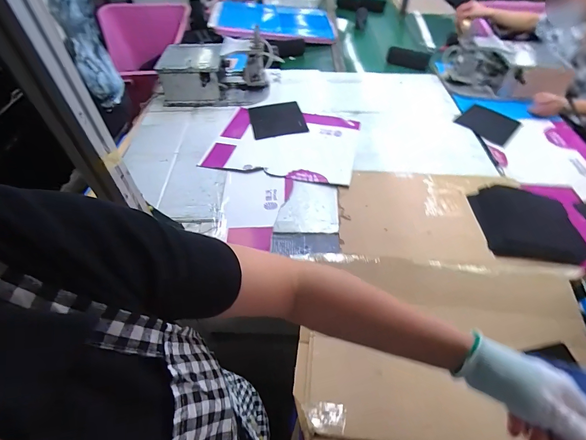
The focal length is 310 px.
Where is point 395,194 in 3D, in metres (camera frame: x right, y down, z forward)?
(0.295, -0.075, 0.909)

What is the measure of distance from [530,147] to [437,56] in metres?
0.65

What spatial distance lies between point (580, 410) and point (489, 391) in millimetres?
78

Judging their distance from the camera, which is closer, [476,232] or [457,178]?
[476,232]

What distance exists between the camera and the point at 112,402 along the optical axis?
0.18m

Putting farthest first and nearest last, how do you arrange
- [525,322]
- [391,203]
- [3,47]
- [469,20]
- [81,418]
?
[469,20] → [391,203] → [525,322] → [3,47] → [81,418]

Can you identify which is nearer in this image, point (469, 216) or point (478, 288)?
point (478, 288)

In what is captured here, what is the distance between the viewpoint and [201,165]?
100.4 cm

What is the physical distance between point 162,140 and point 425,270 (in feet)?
2.97

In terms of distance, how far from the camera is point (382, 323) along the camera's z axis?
0.33 meters

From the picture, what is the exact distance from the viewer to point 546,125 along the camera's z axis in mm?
1159

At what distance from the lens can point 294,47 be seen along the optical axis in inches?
62.44

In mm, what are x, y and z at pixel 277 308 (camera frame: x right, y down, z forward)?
(-16, 95, 337)

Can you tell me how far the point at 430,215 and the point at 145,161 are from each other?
86.8 centimetres

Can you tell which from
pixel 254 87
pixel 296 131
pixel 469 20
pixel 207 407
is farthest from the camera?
pixel 469 20

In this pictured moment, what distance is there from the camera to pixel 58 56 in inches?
12.62

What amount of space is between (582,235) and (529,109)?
0.60m

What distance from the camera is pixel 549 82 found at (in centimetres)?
120.7

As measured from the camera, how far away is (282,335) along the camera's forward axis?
33.04 inches

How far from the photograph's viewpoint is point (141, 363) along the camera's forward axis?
0.673 feet

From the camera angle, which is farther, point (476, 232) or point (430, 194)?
point (430, 194)

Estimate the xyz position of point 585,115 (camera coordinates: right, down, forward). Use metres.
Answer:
(1.186, -0.422, 1.274)

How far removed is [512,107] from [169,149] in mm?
1305
